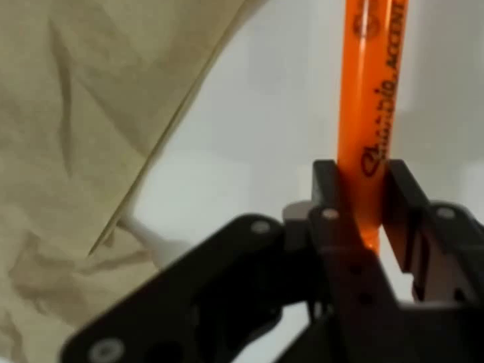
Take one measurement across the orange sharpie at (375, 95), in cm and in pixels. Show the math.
Real size: about 1.6 cm
Endpoints: (340, 93), (395, 97)
Size in pixels = sqrt((395 - 340)^2 + (97 - 93)^2) = 55 px
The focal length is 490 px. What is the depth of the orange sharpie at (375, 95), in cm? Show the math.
Depth = focal length * real size / size in pixels = 490 * 1.6 / 55 = 14.3 cm
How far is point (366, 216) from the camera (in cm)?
15.7
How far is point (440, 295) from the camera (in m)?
0.11
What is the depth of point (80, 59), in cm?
18.2
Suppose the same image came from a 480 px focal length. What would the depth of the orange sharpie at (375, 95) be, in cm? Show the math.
Depth = focal length * real size / size in pixels = 480 * 1.6 / 55 = 14.0 cm
